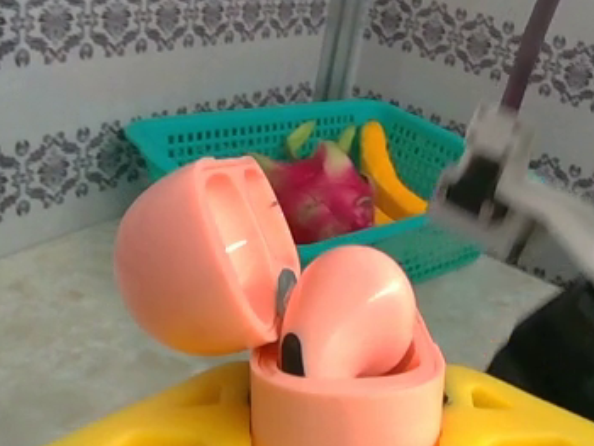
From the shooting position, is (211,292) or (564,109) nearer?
(211,292)

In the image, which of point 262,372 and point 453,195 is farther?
point 453,195

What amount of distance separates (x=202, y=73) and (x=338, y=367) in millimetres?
658

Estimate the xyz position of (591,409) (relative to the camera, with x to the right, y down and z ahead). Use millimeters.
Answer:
(87, 55, 196)

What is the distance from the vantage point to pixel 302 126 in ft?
2.443

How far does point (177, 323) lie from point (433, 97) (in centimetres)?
77.4

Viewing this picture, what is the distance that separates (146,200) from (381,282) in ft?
0.087

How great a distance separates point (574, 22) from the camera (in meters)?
0.675

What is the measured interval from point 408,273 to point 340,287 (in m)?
0.560

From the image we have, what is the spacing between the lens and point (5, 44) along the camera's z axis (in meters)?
0.514

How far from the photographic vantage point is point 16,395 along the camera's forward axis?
461 millimetres

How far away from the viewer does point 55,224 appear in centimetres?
62.7

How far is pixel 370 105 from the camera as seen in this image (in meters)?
0.800

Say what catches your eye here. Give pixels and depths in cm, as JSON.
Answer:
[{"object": "pink charging case", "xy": [343, 428], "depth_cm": 6.5}]

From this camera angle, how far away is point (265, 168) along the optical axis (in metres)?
0.629

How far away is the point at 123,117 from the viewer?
638mm

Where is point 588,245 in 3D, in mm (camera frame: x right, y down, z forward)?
(97, 7, 217)

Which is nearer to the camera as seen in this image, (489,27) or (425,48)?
(489,27)
